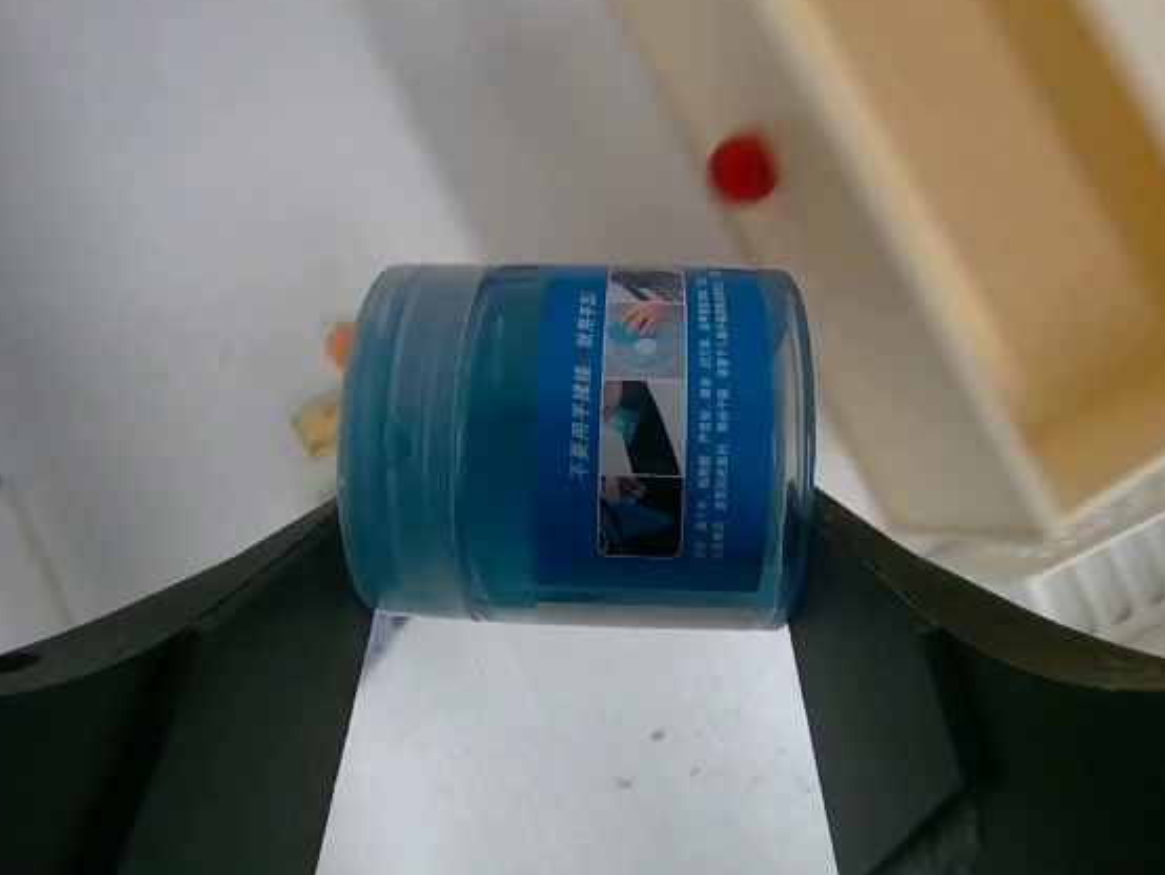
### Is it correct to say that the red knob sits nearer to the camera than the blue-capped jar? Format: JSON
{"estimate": "no"}

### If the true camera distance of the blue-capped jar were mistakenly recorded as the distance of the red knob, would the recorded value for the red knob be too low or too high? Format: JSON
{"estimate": "too low"}

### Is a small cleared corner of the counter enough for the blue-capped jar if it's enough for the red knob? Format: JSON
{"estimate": "no"}

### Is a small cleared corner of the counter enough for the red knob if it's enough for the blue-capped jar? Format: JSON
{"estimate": "yes"}

